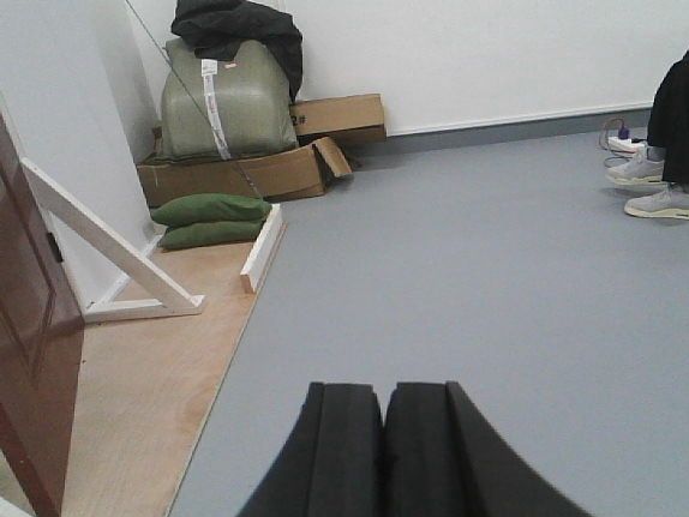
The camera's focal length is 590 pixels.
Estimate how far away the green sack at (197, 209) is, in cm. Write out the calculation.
True span ≈ 47.5 cm
Endpoints: (152, 213), (268, 204)
Span in the image = √((268 - 152)² + (213 - 204)²) = 116 px
Distance from the camera = focal length · true span / span in the image = 590 · 47.5 / 116 = 241.6 cm
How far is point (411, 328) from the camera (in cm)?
179.9
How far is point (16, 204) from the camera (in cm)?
161.1
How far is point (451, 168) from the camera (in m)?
3.054
